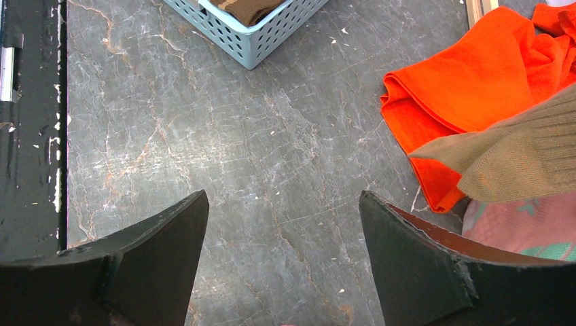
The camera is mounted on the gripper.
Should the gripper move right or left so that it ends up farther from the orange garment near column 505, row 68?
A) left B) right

A

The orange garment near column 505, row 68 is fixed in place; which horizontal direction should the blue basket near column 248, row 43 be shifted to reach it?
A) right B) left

A

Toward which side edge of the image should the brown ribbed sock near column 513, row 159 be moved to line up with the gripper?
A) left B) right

A

